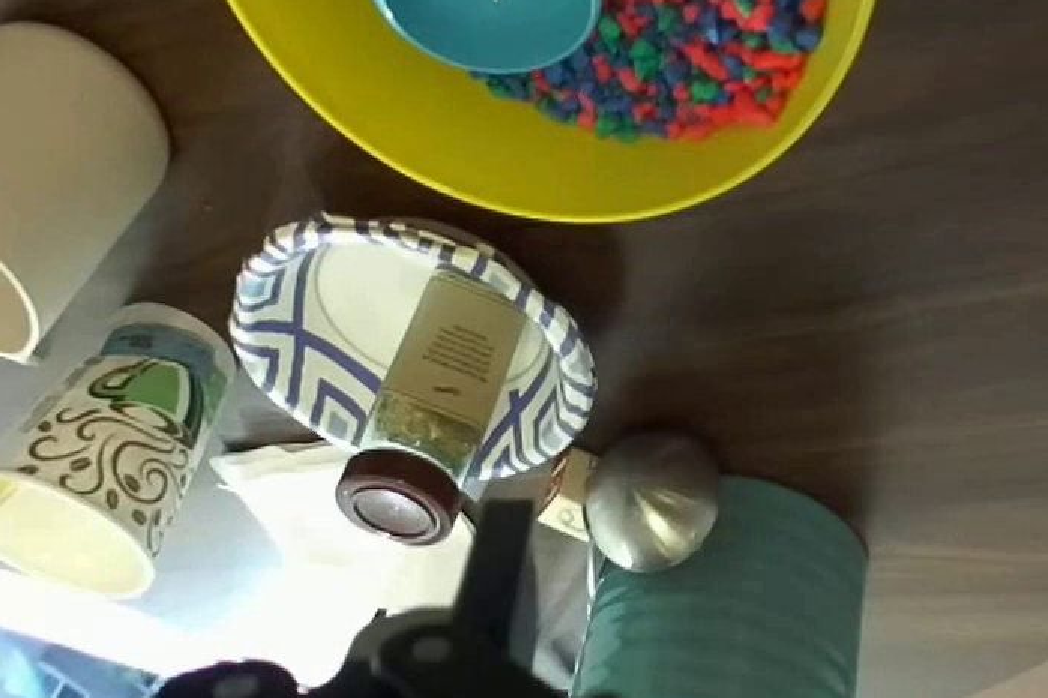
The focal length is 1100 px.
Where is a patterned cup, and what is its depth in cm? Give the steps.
Pixel: (57, 533)
Endpoints: (27, 572), (136, 305)
Apparent size = sqrt((136 - 27)**2 + (572 - 305)**2) = 288 px
Actual size ~ 12.8 cm
Depth = focal length * actual size / apparent size = 1100 * 12.8 / 288 = 48.9 cm
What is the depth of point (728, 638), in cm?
47.9
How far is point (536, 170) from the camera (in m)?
0.35
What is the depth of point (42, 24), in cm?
40.2
